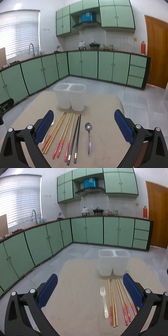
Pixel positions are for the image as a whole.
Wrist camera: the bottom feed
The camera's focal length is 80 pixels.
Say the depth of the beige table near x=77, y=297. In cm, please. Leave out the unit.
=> 29.0
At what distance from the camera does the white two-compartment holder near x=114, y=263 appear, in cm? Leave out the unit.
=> 35.0
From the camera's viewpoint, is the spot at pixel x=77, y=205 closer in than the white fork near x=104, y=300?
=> Nope
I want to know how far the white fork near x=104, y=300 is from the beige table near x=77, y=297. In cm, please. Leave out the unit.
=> 11.1
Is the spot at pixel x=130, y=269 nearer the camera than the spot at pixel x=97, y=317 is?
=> Nope
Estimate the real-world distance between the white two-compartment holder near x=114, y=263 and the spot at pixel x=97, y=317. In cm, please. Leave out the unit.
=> 24.6
